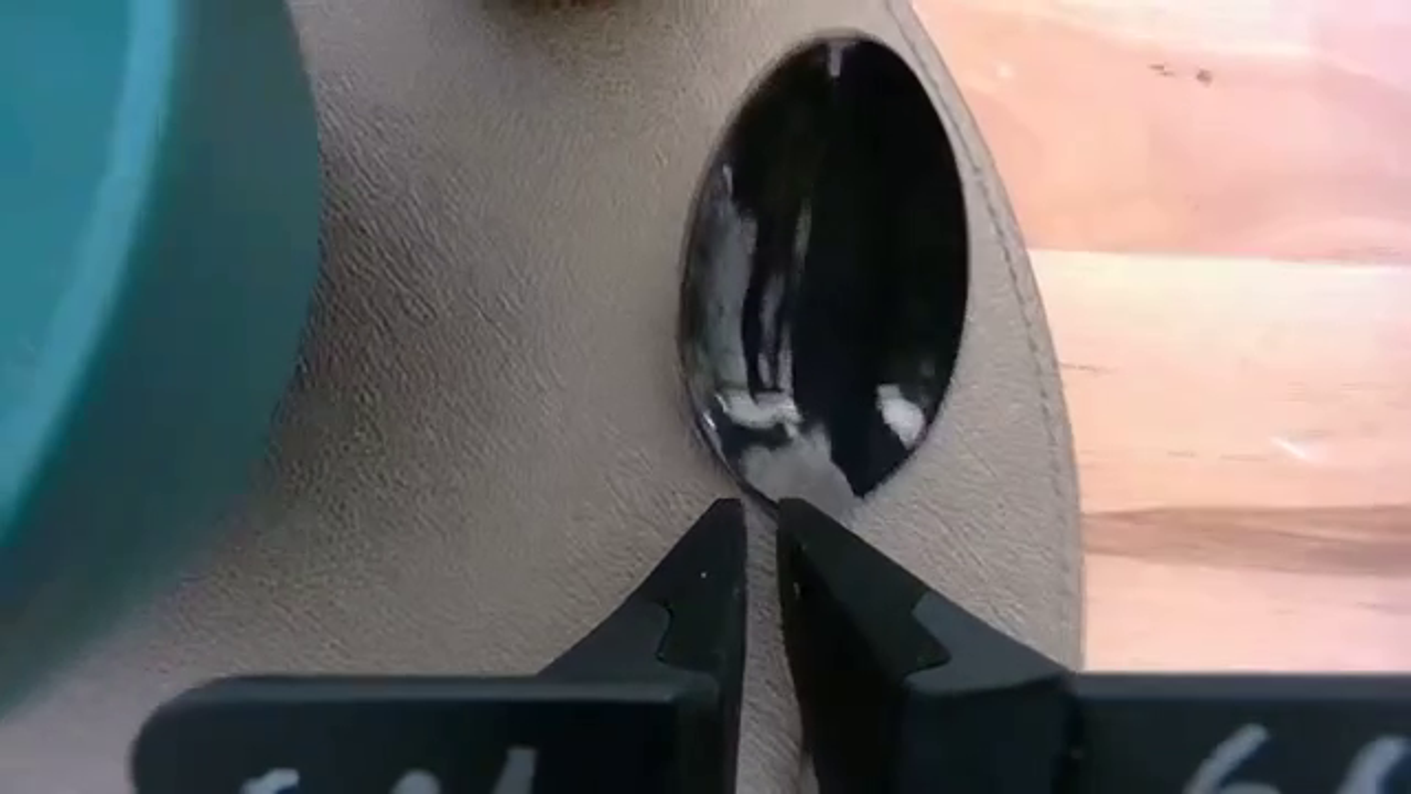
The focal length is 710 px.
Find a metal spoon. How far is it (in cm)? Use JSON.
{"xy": [827, 263], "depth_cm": 11.0}
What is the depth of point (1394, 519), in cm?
11.9
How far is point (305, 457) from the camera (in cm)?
11.3
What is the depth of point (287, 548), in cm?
11.1
